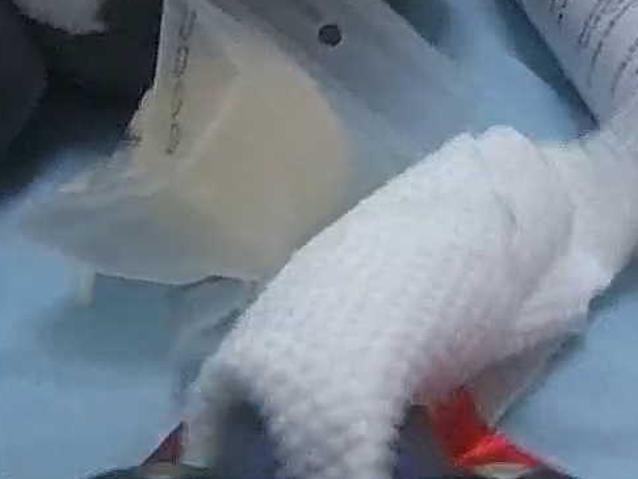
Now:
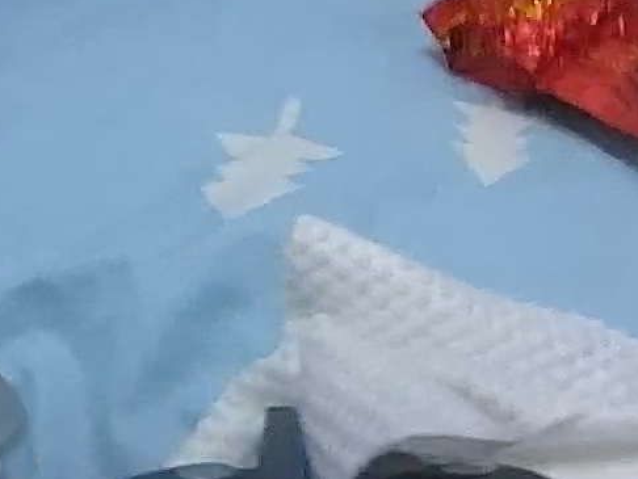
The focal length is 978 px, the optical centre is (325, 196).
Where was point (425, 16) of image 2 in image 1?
out of view
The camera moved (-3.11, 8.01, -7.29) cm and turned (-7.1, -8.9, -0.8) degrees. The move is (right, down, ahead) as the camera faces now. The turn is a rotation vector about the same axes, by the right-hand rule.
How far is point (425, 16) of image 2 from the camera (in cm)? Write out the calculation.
Match in image 1: out of view, so can't triangulate
Estimated depth: about 25.7 cm
